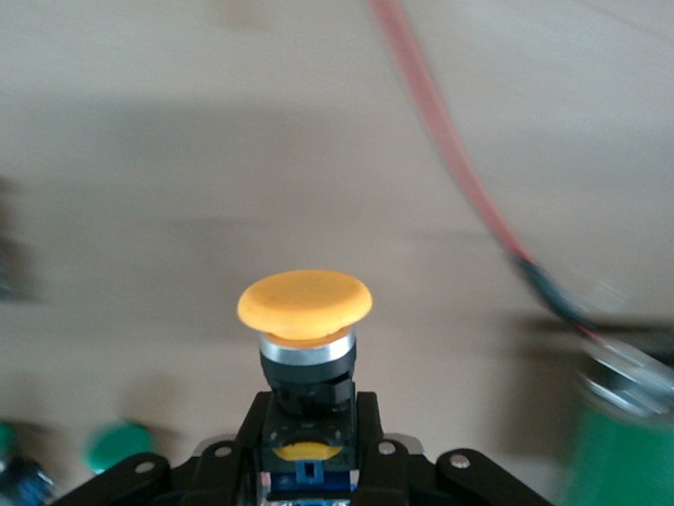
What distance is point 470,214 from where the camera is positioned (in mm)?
236

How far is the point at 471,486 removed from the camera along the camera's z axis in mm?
97

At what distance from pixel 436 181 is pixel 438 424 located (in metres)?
0.169

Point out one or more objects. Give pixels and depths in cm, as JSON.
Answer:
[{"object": "yellow-orange cap", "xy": [306, 301], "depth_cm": 11.5}]

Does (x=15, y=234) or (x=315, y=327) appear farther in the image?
(x=15, y=234)

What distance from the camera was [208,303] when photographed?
0.262 m

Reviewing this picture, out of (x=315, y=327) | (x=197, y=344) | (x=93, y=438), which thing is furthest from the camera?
(x=93, y=438)

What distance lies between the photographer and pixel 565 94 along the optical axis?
0.695ft

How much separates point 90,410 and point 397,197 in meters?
0.258

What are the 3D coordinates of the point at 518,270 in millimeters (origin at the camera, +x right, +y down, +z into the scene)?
(106, 10, 246)

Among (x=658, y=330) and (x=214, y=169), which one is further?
(x=658, y=330)

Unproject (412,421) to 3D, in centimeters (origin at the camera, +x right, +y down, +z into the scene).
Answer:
(5.2, 11.6, 28.9)

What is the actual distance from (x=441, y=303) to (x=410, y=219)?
0.057 meters

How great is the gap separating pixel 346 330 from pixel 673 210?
221mm

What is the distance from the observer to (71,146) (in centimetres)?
23.1

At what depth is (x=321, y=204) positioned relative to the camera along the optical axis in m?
0.237

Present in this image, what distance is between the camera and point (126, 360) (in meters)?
0.280

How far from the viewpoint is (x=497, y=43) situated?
0.205 metres
